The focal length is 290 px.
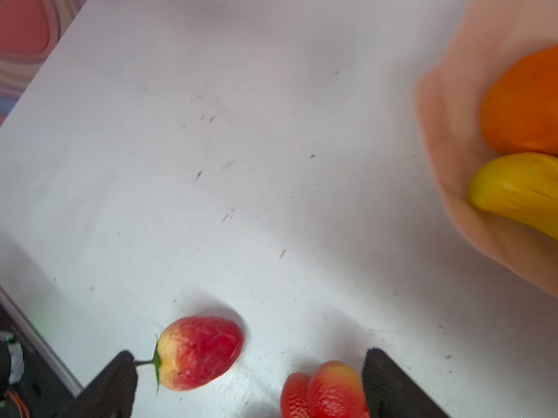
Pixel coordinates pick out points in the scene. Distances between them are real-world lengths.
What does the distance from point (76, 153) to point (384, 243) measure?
0.379 metres

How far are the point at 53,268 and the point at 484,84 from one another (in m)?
0.476

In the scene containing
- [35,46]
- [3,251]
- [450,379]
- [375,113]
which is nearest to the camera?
[450,379]

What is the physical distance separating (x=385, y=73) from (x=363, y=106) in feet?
0.131

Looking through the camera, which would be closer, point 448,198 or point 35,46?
point 448,198

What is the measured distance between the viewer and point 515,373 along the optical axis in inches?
9.40

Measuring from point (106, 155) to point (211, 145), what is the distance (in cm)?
14.1

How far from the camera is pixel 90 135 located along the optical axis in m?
0.355

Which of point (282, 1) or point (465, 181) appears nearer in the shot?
point (465, 181)

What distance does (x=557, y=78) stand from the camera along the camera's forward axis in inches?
8.19

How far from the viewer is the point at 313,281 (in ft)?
0.895

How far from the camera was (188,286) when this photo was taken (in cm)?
29.0

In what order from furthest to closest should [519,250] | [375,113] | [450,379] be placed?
[375,113]
[450,379]
[519,250]

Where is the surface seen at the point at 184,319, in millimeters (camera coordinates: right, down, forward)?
(-83, 89, 246)

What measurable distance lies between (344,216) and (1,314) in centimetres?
40.0

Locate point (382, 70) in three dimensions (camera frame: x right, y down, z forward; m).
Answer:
(0.104, -0.134, 0.309)

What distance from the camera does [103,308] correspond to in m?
0.299

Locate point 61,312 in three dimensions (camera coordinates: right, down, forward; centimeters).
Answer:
(-24.5, 10.9, 30.6)

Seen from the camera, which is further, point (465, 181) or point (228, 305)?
point (228, 305)

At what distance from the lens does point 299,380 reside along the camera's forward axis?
231 millimetres

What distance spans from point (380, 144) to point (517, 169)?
107 mm

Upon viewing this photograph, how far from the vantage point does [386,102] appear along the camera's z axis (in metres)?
0.301

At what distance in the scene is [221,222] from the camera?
0.300 m
